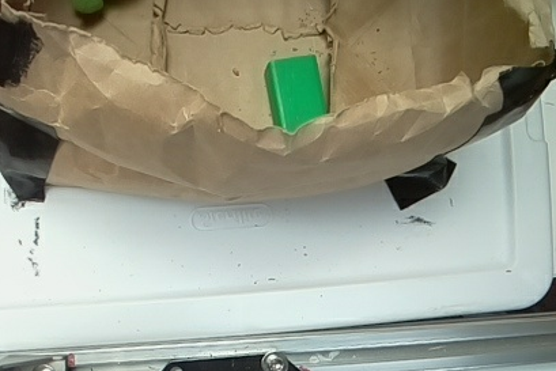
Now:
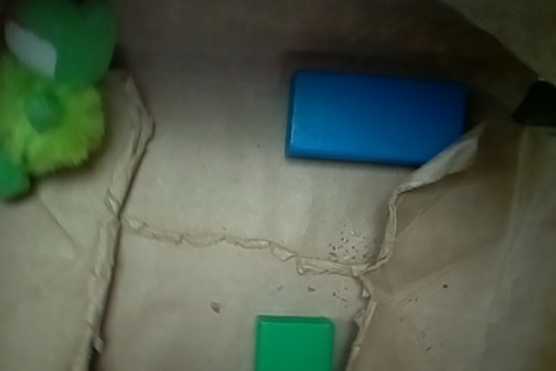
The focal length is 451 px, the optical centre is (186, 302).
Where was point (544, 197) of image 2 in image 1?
out of view
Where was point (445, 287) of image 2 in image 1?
[377, 28]
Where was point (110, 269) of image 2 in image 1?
[162, 57]
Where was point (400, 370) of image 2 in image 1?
[364, 84]
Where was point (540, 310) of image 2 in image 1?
[439, 27]
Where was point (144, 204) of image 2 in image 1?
[177, 14]
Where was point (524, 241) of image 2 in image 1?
out of view
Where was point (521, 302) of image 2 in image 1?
[426, 26]
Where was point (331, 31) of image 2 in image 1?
out of view
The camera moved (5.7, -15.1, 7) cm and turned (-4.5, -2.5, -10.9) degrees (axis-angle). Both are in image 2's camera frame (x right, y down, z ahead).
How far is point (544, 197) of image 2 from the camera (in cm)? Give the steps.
Match in image 1: out of view, so can't triangulate
Depth ≈ 15.4 cm
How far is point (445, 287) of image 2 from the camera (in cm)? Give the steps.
Match in image 1: (377, 28)
Lens distortion: too large to triangulate
Depth ≈ 16.8 cm
